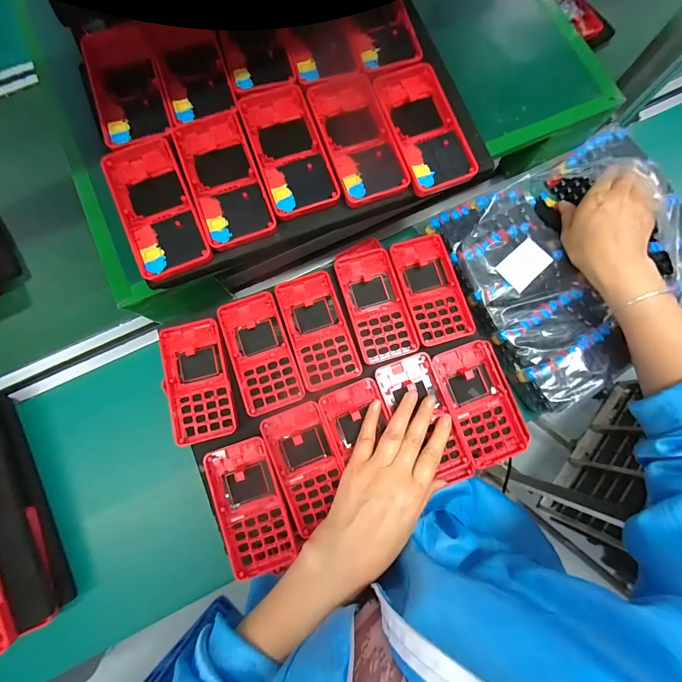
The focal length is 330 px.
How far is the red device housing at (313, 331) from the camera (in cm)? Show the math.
Edge pixels: (300, 277), (336, 385)
True size: about 12.4 cm
Size in the image = sqrt((336 - 300)^2 + (385 - 277)^2) = 114 px
Depth = focal length * true size / size in the image = 330 * 12.4 / 114 = 35.9 cm
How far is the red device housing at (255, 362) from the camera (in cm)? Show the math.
Edge pixels: (242, 298), (279, 409)
True size: about 12.4 cm
Size in the image = sqrt((279 - 242)^2 + (409 - 298)^2) = 117 px
Depth = focal length * true size / size in the image = 330 * 12.4 / 117 = 35.0 cm
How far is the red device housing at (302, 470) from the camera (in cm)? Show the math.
Edge pixels: (264, 418), (309, 536)
True size: about 12.5 cm
Size in the image = sqrt((309 - 264)^2 + (536 - 418)^2) = 126 px
Depth = focal length * true size / size in the image = 330 * 12.5 / 126 = 32.7 cm
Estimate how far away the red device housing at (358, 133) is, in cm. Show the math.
Edge pixels: (334, 78), (382, 199)
True size: about 12.4 cm
Size in the image = sqrt((382 - 334)^2 + (199 - 78)^2) = 130 px
Depth = focal length * true size / size in the image = 330 * 12.4 / 130 = 31.5 cm
